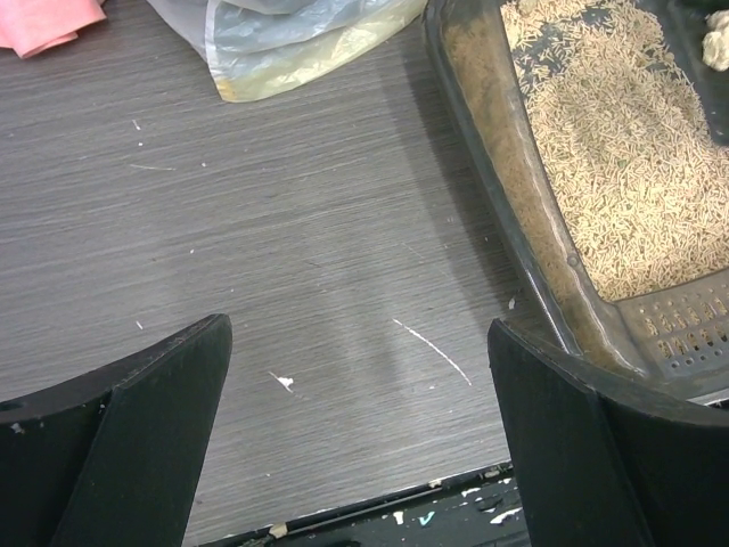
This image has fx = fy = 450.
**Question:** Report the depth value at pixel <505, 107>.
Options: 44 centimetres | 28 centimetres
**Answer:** 28 centimetres

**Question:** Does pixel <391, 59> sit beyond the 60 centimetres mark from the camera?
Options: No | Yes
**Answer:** No

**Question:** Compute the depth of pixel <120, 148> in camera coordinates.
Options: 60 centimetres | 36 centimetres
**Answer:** 36 centimetres

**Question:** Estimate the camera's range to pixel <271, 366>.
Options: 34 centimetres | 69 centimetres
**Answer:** 34 centimetres

